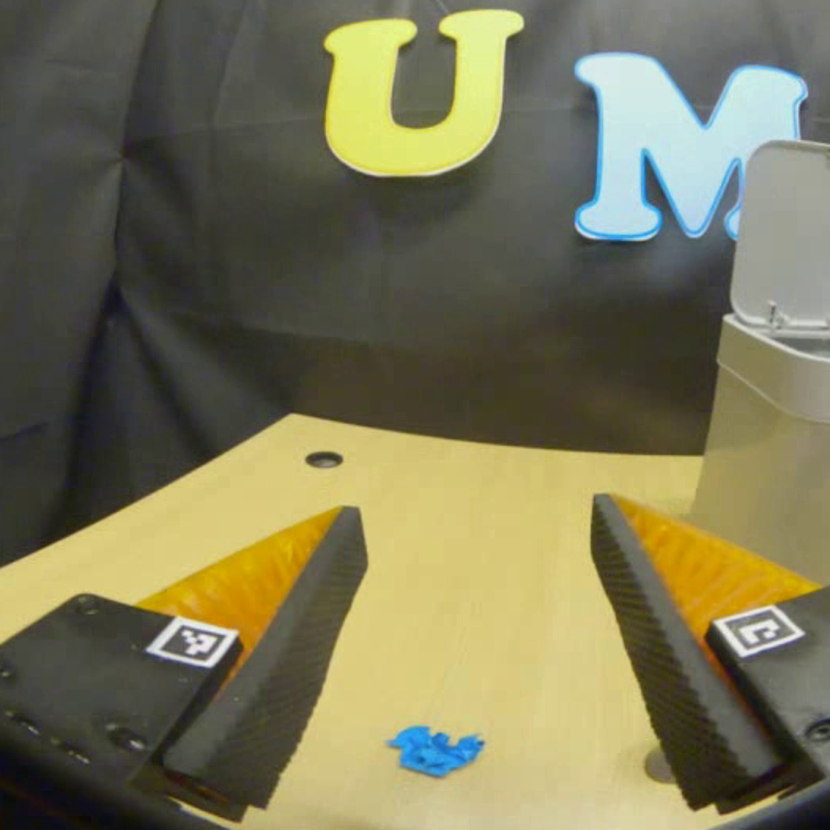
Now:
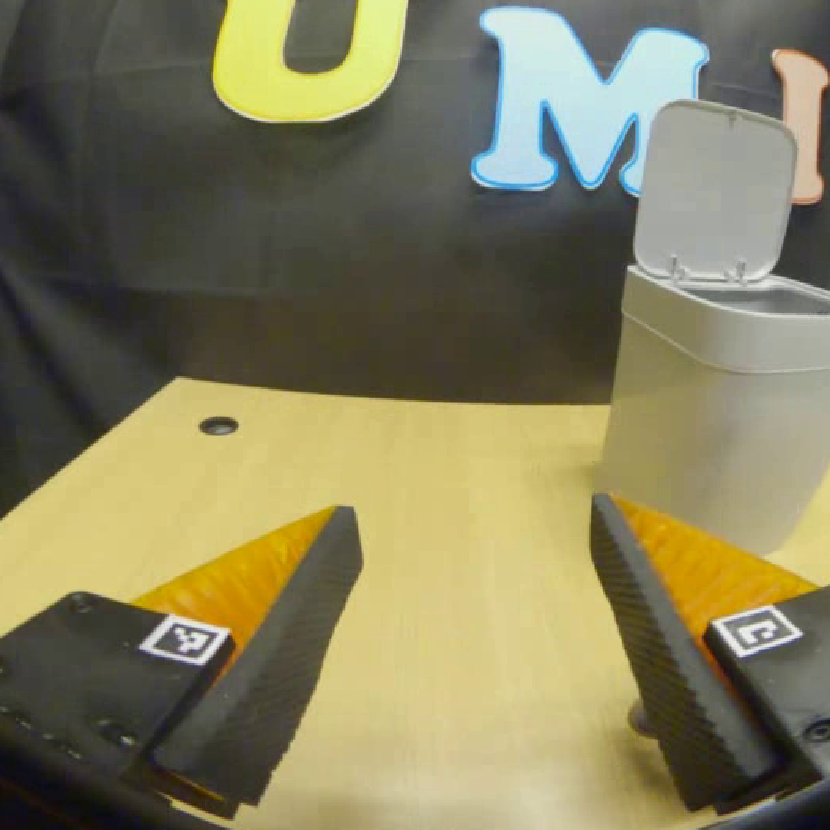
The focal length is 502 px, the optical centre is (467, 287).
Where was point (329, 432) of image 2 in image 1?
[431, 472]
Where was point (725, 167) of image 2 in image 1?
[824, 209]
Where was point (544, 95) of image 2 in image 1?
[644, 142]
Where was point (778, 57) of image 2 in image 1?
out of view
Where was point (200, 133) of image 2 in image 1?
[314, 183]
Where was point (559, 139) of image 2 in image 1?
[662, 187]
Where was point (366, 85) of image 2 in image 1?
[470, 139]
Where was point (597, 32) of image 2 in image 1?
[692, 74]
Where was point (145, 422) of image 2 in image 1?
[252, 452]
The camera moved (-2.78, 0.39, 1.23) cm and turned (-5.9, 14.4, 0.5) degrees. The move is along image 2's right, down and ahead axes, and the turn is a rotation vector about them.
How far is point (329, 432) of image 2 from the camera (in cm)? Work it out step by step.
Match in image 1: (431, 472)
Lens distortion: too large to triangulate
Estimated depth ≈ 68.7 cm
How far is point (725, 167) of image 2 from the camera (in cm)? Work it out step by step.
Match in image 1: (824, 209)
Lens distortion: too large to triangulate
Estimated depth ≈ 51.9 cm
